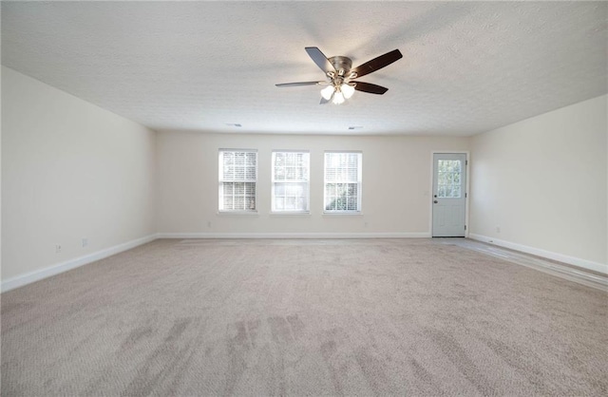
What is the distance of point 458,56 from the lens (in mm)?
2439

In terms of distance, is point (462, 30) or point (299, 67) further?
point (299, 67)

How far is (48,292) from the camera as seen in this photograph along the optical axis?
8.98 ft

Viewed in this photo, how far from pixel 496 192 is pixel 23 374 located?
6.98 m

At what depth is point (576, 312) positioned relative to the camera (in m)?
2.33

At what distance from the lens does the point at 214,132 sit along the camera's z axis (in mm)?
5746

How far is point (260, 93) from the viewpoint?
11.1 ft

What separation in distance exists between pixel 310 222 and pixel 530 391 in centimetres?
475

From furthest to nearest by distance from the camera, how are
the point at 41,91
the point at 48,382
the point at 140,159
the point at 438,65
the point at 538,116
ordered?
the point at 140,159, the point at 538,116, the point at 41,91, the point at 438,65, the point at 48,382

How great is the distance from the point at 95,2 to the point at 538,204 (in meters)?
6.33

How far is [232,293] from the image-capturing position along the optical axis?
2.72 metres

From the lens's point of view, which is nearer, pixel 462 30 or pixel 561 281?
pixel 462 30

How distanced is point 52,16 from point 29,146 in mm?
1873

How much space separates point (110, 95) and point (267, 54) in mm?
2620

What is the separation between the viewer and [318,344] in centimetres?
184

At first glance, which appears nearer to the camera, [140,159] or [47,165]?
[47,165]

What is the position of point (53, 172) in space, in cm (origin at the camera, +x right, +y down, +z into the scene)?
(-328, -34, 330)

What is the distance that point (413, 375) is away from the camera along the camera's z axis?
1.54 m

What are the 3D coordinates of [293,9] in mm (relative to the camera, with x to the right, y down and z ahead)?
(-79, -1378, 1829)

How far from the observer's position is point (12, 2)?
1797mm

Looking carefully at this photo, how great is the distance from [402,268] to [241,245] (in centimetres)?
306

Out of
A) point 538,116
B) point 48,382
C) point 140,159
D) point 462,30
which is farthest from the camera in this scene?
point 140,159

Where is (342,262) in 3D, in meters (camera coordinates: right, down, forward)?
(0.60, 1.01, 3.95)
